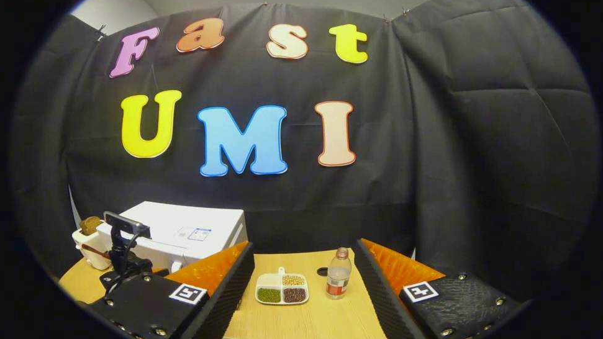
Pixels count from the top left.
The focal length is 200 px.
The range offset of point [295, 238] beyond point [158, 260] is 0.460 metres.
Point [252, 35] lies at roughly 0.616 metres from the camera.
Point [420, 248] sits 0.592 metres from the camera.
